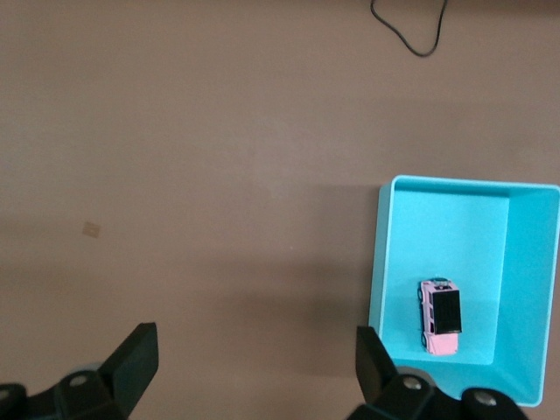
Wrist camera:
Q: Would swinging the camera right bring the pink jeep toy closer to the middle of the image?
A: yes
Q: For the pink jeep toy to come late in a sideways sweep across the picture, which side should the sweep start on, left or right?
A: left
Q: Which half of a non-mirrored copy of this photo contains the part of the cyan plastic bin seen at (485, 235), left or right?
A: right
